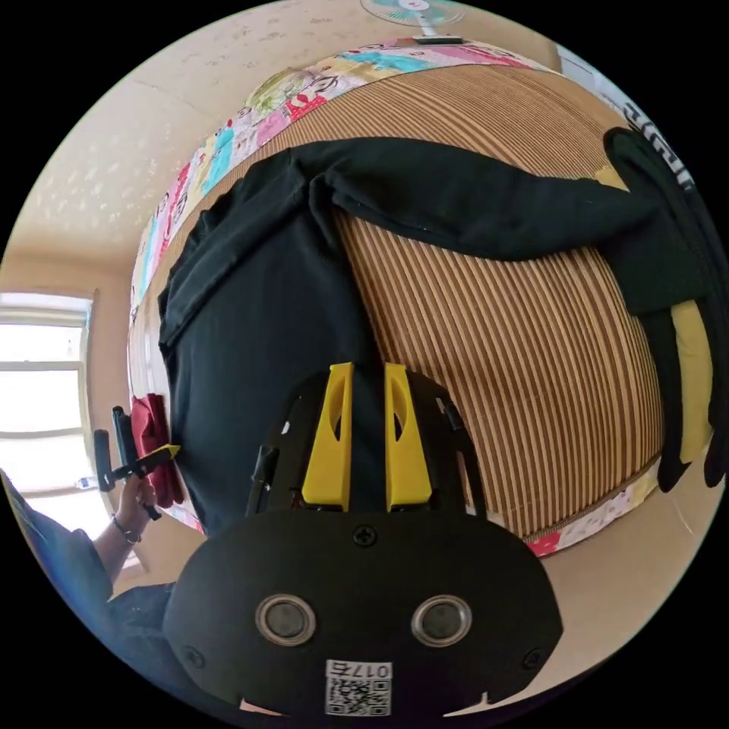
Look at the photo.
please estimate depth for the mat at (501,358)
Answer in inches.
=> 5.0 in
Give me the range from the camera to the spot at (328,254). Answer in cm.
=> 18.4 cm
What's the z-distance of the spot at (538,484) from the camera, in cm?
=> 10.7 cm
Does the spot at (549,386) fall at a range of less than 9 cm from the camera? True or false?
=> False
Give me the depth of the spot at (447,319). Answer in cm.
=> 14.5 cm
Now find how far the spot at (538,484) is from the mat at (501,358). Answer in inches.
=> 3.8 in
